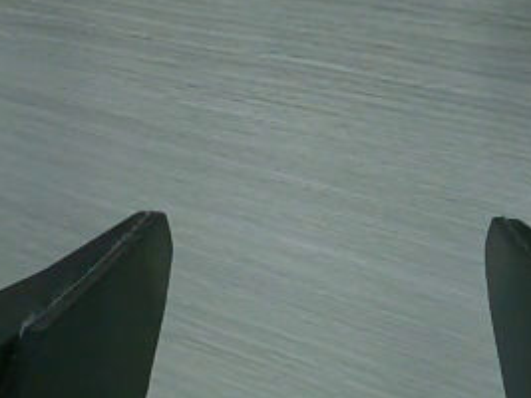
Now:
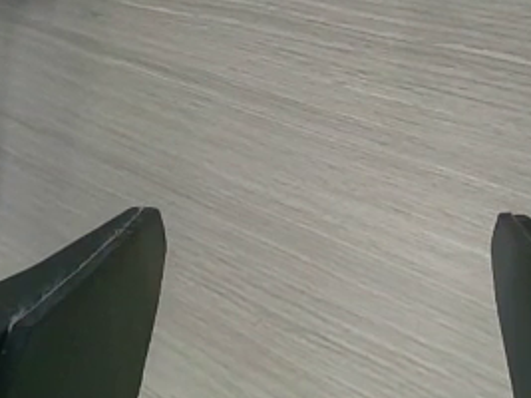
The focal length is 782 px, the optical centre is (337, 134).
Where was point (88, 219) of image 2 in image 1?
out of view
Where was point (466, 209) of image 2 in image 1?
[311, 213]
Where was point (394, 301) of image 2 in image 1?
[257, 302]
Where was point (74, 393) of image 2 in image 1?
on the gripper
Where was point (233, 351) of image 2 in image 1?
hidden
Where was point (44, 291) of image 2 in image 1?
on the gripper
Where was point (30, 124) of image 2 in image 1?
out of view
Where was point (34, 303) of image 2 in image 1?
on the gripper
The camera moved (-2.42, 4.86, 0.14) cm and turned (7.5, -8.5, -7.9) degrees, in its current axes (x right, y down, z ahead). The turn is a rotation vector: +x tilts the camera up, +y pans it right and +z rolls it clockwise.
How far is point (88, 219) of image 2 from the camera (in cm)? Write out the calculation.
In image 1: out of view, so can't triangulate
Depth by eye ≈ 48.8 cm
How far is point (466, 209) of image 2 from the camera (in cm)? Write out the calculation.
In image 1: (311, 213)
Lens distortion: small
Corrected for the turn = (311, 213) rotated by (-7.5, 8.5, 7.9) degrees = (410, 323)
Disparity in y = 323 − 209 = 114 px
Pixels from centre = 323 − 134 = 189 px
Depth = (focal length × move down − pixels from centre × move ahead) ÷ disparity = (782 × 4.86 − 189 × 0.14) ÷ 114 = (3800.52 − 26.46) ÷ 114 = 3774.06 ÷ 114 = 33.1 cm
